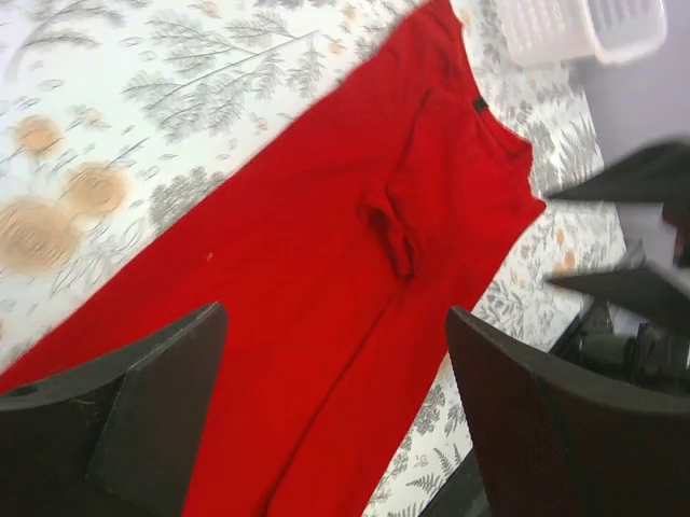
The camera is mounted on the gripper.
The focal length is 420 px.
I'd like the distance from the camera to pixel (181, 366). Somewhere near 109 mm.
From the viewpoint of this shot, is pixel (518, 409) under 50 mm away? no
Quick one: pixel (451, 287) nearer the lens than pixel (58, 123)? no
